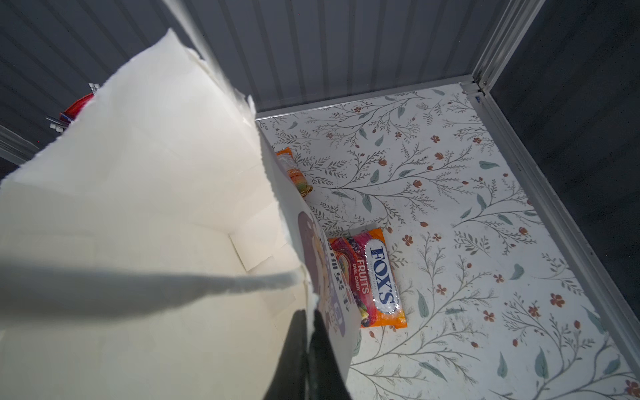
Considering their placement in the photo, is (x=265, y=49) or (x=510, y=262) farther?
(x=265, y=49)

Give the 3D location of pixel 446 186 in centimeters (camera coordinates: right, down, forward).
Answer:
(24.9, -1.4, 40.3)

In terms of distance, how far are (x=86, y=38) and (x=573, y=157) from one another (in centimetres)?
88.5

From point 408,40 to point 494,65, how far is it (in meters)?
0.211

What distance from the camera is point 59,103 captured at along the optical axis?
1.709 feet

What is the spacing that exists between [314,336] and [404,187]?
385mm

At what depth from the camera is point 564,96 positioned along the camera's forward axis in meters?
0.378

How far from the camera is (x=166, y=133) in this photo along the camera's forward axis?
128mm

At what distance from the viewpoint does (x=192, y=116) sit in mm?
124

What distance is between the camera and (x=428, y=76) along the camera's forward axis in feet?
1.766

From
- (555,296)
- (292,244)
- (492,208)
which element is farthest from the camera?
(492,208)

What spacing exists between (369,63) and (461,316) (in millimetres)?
479

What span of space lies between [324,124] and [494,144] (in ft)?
1.098

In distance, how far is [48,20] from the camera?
390 millimetres

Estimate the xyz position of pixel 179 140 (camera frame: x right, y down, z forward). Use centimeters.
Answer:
(-7.7, -3.0, 13.4)

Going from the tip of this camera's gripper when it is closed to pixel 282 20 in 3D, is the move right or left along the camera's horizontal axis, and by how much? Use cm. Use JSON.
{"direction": "left", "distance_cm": 4.6}

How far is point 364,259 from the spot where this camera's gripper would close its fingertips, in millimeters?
248

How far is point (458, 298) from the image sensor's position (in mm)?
324

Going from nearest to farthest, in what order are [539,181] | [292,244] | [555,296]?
[292,244] < [555,296] < [539,181]

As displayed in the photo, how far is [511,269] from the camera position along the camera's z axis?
330 millimetres

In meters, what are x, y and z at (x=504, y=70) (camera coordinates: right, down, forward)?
(0.432, -0.256, 0.491)

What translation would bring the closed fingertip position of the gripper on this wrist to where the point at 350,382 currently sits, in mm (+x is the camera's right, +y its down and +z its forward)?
(58, 184, 204)

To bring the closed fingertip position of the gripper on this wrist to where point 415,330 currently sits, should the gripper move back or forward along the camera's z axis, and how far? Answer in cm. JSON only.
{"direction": "forward", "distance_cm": 22.0}

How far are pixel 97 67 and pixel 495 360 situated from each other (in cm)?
82.6

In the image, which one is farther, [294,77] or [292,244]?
[294,77]

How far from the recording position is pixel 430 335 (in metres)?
0.310
